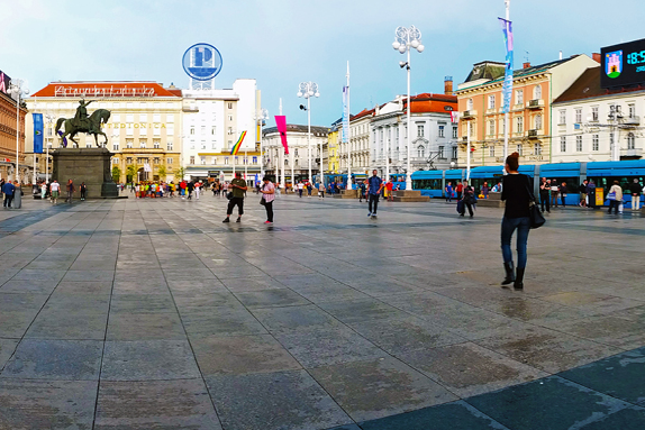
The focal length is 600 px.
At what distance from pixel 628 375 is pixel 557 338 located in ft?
3.22

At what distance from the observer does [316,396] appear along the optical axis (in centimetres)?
381

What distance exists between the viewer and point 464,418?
3447 mm

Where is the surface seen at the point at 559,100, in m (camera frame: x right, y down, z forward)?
(24.85, -12.04, 62.51)

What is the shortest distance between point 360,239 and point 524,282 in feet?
18.6

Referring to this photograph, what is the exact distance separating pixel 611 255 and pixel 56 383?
935 cm

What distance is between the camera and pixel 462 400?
3.72m

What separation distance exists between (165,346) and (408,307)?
2.61 m

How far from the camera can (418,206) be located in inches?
1262

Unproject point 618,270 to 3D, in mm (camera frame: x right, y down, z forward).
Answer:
(4319, 803, 8682)

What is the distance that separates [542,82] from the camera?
6373 centimetres

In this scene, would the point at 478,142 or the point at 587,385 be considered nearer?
the point at 587,385

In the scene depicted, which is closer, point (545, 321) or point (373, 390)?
point (373, 390)

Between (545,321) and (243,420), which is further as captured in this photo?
(545,321)

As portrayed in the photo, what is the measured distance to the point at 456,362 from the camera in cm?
447

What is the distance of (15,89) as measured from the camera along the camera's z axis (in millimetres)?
58672

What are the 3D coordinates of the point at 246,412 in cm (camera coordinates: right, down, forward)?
(-45, 117, 355)

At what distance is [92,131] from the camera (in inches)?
1661

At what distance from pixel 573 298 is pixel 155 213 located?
2052cm

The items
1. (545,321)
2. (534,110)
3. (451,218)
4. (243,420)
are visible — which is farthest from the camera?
(534,110)

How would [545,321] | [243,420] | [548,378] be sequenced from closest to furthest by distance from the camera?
1. [243,420]
2. [548,378]
3. [545,321]

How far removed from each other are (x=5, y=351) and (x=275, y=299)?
2.88 metres

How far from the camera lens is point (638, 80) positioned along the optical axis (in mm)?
51987
